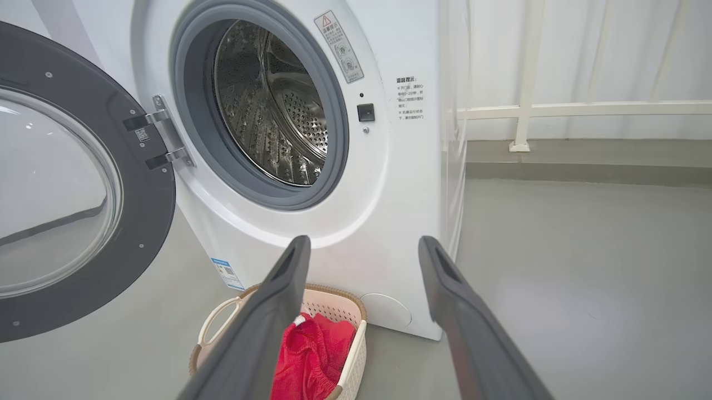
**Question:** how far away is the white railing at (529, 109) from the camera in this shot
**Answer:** Approx. 1.039 meters.

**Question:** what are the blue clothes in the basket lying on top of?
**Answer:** the clothes are red, not blue

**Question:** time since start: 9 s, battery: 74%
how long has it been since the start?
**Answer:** it's been 9 seconds since the start.

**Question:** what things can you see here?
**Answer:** washing machine, basket, red clothes, railing, gripper fingers

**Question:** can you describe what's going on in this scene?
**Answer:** a white front-loading washing machine stands on a grey floor with its round door swung open and nothing visible in the drum. a light-coloured basket with red clothes in it sits in front of the machine, and two dark gripper fingers reach in from the bottom. there's a white railing in the background on the right.

